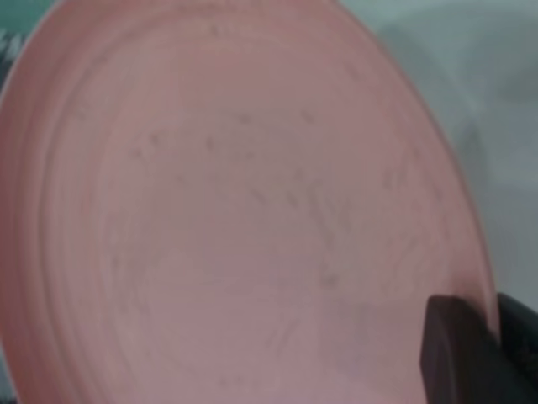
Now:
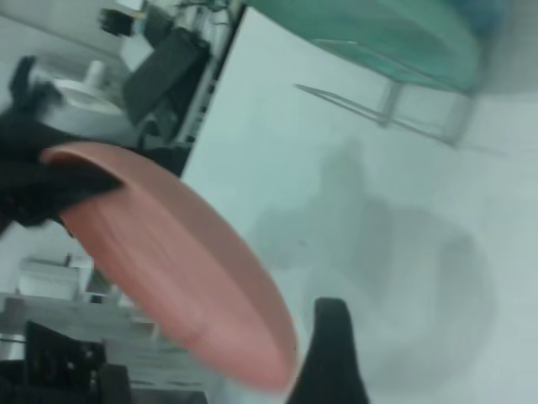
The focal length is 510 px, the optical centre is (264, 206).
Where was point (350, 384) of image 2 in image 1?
on the gripper
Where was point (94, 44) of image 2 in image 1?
out of view
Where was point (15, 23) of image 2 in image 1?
out of view
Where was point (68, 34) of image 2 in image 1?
out of view
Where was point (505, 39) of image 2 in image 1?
out of view
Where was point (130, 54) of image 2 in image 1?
out of view
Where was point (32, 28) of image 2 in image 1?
out of view
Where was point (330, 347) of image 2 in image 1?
on the gripper
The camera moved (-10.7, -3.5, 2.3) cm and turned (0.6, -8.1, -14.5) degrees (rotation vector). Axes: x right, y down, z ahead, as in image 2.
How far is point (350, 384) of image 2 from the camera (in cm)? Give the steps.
Match in image 1: it moves with the camera, so can't triangulate
Depth by eye: about 8.7 cm
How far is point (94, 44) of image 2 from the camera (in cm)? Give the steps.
Match in image 1: out of view, so can't triangulate
Depth by eye: about 247.3 cm
